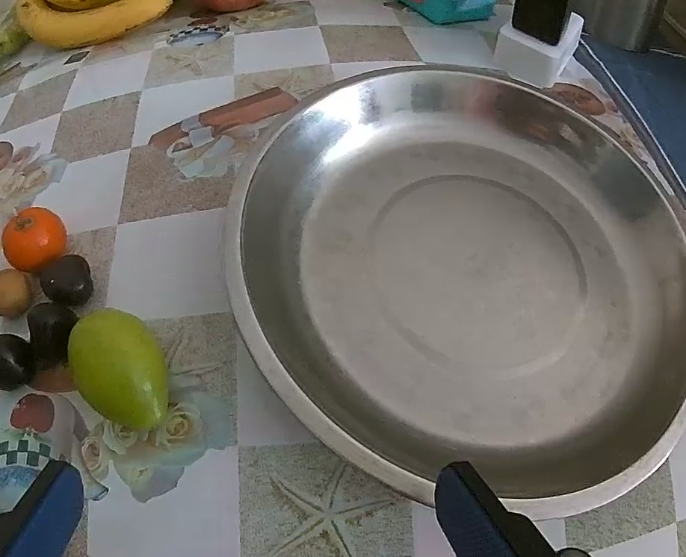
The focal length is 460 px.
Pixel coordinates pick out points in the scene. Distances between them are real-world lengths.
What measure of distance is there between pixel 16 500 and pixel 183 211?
16.7 cm

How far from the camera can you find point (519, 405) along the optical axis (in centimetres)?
17.8

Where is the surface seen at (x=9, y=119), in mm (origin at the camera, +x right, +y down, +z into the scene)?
(-261, -143, 286)

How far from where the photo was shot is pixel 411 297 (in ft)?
0.668

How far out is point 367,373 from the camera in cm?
18.3

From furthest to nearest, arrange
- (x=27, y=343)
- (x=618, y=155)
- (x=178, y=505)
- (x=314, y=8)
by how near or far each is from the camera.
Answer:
1. (x=314, y=8)
2. (x=618, y=155)
3. (x=27, y=343)
4. (x=178, y=505)

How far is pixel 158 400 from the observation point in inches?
6.23

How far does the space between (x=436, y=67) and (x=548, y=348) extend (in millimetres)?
163

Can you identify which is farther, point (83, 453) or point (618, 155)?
point (618, 155)

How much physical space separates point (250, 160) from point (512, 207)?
13.6 centimetres

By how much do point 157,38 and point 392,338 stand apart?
12.41 inches

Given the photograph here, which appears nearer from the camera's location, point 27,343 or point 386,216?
point 27,343

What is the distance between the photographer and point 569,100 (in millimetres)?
291

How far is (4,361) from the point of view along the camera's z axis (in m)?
0.163

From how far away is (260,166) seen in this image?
203 mm

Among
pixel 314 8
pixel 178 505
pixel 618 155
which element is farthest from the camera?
pixel 314 8

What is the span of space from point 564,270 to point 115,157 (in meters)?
0.262

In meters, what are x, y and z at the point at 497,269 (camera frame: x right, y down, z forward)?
(0.075, -0.006, 0.213)

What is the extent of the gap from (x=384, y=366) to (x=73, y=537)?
150mm

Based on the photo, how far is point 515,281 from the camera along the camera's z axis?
21.0 centimetres

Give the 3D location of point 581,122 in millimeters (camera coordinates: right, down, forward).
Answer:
(141, -93, 231)

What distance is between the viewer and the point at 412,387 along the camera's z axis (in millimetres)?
181

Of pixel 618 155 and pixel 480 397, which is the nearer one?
pixel 480 397
